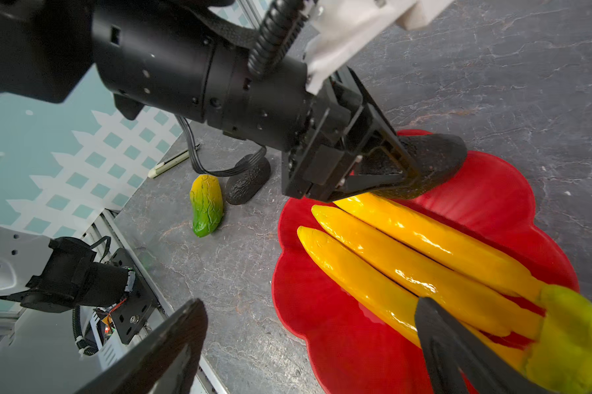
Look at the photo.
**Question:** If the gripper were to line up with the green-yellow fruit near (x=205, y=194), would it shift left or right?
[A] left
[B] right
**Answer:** [A] left

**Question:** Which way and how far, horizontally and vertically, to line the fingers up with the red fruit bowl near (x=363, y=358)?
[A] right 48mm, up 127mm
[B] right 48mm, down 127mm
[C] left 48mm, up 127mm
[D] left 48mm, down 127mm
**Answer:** [B] right 48mm, down 127mm

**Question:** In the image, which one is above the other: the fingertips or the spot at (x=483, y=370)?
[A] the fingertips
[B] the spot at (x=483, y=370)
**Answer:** [A] the fingertips

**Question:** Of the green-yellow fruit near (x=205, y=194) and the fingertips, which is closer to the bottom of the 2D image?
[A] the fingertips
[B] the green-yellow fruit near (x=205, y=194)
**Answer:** [A] the fingertips

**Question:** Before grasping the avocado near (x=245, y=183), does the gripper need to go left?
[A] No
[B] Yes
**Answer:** [B] Yes

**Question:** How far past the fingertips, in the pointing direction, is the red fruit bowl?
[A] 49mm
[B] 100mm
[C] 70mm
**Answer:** [A] 49mm

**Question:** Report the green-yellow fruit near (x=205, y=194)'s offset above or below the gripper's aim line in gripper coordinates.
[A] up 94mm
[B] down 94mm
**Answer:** [B] down 94mm

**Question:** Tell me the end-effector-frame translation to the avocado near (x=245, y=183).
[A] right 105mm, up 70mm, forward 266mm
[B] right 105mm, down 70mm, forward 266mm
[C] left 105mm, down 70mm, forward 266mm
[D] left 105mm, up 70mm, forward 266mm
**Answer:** [C] left 105mm, down 70mm, forward 266mm

